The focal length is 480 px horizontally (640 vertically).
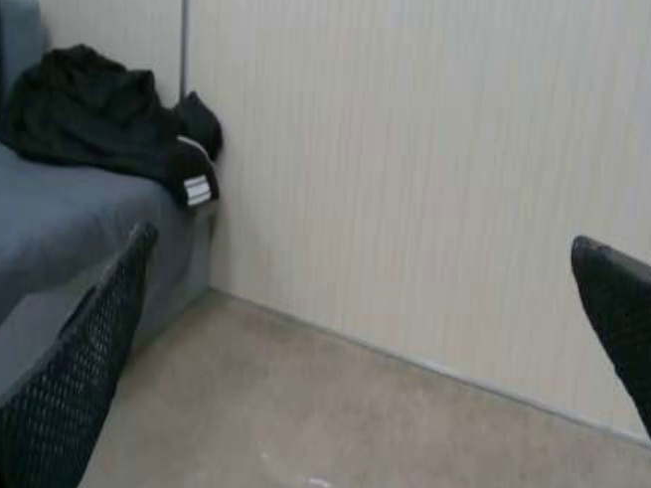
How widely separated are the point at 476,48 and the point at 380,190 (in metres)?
0.317

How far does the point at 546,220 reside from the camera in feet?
3.416

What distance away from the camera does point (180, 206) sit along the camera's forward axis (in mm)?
1113

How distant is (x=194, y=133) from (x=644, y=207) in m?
1.028

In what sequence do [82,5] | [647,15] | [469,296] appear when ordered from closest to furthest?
[647,15]
[469,296]
[82,5]

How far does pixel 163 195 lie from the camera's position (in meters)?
1.063

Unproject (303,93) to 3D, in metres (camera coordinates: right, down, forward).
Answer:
(-0.053, -0.274, 1.201)

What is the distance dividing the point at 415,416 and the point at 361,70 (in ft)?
1.967

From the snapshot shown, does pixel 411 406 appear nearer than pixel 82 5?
Yes

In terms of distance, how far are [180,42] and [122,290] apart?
1.297 m

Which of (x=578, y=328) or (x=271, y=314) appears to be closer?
(x=578, y=328)

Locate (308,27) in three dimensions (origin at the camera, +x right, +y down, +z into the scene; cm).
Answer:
(-4.0, -38.5, 116.9)

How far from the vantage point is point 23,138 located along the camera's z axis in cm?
112.3

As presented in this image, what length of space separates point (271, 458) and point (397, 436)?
0.257 meters

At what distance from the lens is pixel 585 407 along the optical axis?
1057 millimetres

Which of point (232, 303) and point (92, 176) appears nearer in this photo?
point (92, 176)

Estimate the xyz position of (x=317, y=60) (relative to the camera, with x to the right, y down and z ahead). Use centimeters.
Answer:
(-1.9, -32.9, 117.6)

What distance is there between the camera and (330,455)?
901 mm

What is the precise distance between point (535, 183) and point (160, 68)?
97.1cm

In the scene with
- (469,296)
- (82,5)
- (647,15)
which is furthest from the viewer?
(82,5)

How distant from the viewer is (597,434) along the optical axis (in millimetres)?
1033

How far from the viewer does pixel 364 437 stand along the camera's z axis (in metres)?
0.949

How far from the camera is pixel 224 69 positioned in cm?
126.6
